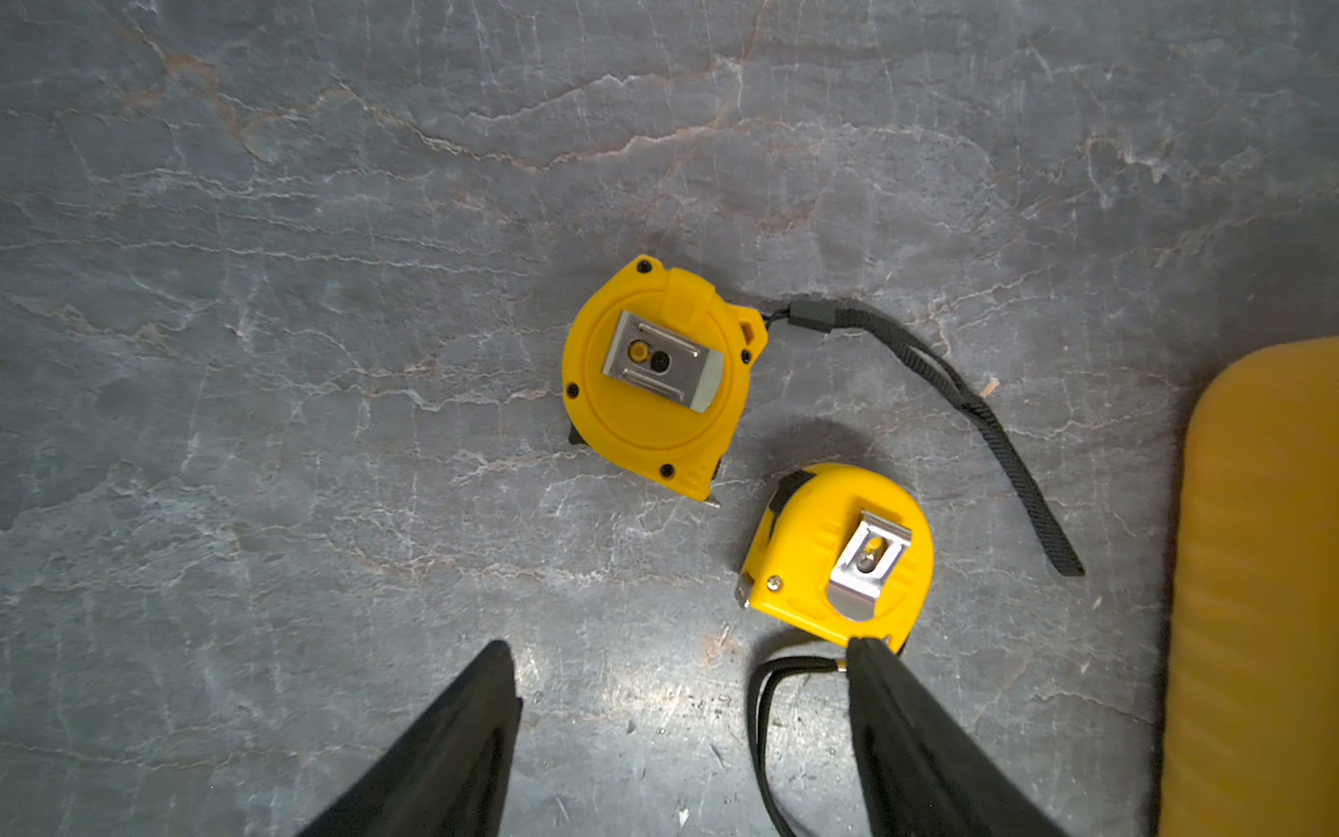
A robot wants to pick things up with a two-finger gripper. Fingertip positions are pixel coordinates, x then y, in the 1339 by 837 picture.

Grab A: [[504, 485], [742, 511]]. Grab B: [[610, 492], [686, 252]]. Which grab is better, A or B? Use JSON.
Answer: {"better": "B", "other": "slips"}

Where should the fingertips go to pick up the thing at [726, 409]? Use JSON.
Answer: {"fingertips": [[545, 322], [761, 424]]}

